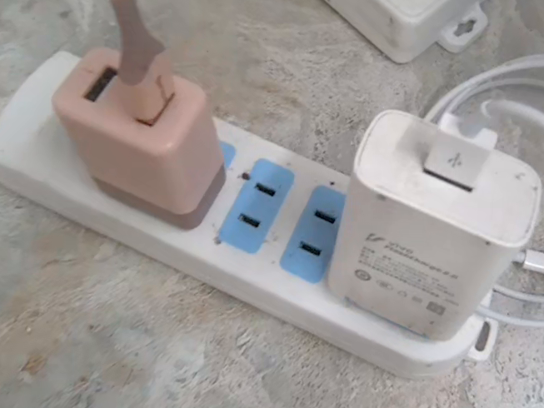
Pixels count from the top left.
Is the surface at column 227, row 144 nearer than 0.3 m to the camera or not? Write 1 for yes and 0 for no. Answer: 1
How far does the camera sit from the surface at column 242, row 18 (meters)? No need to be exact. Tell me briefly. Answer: Roughly 0.27 m.
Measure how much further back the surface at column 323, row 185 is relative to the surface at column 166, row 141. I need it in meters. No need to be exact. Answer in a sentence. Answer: My estimate is 0.04 m.
